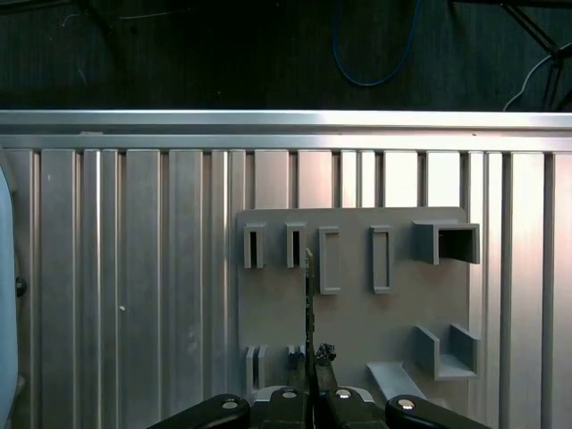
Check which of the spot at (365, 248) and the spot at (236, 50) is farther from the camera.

The spot at (236, 50), I'd say.

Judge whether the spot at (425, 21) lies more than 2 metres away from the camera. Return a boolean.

false

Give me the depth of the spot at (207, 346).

Around 0.328 metres.

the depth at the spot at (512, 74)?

Around 1.108 metres.

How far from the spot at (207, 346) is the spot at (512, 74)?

approx 1.252 metres

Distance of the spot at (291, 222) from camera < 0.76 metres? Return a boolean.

true

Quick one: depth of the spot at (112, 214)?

The spot at (112, 214) sits about 0.325 metres away.

